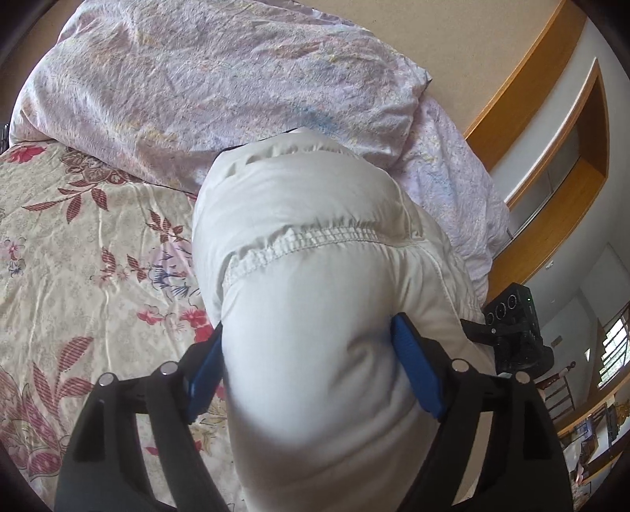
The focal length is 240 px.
### Next, the distance between the surface at x=233, y=388 and the surface at x=360, y=113. Use inches. No need to be exact. Digits only.
13

### what is distance of the surface at x=224, y=420 to the camera
Use inches. No need to be exact. Digits only.
4

### Please determine how far apart the surface at x=224, y=420 and the surface at x=251, y=340 are. Use inches. No need to be exact. Digits only.
3

### If I'm looking through this camera, how far away is the surface at x=251, y=340? Use inches. No need to be exact. Digits only.
4

